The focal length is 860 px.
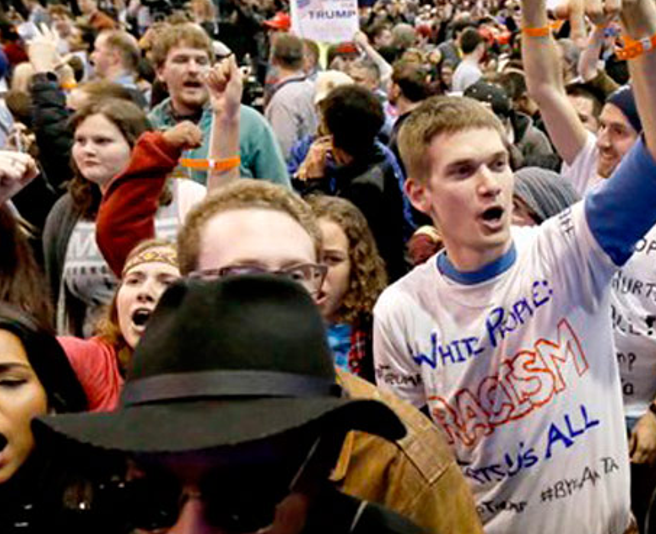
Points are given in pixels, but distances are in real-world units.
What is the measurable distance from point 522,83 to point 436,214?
13.5 feet

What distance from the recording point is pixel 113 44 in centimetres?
636

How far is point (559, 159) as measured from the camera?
4777 mm

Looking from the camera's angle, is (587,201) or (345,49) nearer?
(587,201)

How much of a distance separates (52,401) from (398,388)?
0.87m

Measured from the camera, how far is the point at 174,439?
954 mm

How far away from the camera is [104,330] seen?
234cm

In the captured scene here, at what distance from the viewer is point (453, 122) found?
2.15 metres

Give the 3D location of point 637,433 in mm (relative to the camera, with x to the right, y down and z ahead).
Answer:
(1011, 544, 2904)

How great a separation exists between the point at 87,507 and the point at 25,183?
1027 mm

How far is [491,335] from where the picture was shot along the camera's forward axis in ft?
6.83

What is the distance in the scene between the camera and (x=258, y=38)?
12.3m

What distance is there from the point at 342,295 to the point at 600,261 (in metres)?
0.92

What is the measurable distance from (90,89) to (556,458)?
2.97 metres

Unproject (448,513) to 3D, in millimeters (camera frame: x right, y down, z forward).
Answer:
(211, 434, 1549)

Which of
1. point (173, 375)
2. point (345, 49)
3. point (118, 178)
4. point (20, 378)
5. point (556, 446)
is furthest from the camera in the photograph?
point (345, 49)

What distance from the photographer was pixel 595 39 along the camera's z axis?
131 inches

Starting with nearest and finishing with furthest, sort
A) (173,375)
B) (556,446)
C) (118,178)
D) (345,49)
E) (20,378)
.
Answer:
(173,375)
(20,378)
(556,446)
(118,178)
(345,49)

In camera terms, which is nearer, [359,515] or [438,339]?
[359,515]

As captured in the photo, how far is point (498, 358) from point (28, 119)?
3839 mm

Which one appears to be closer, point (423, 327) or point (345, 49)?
point (423, 327)

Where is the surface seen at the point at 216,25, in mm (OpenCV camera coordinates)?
(-1426, -3094, 10858)

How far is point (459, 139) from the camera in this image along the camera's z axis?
6.99 feet
